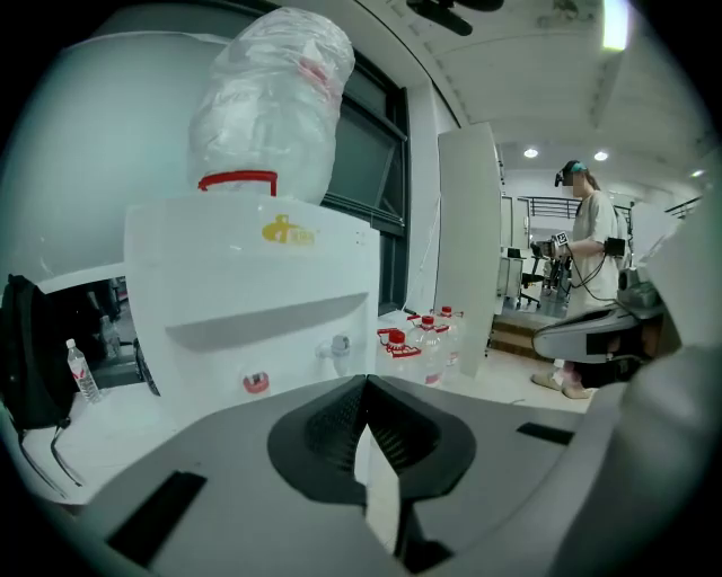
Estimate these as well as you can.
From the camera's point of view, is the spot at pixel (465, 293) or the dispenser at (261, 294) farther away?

The spot at pixel (465, 293).

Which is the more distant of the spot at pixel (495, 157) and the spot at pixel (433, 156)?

The spot at pixel (433, 156).

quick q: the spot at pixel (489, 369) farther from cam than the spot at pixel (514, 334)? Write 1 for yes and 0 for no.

0

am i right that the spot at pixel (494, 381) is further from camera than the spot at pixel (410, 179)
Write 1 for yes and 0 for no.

0

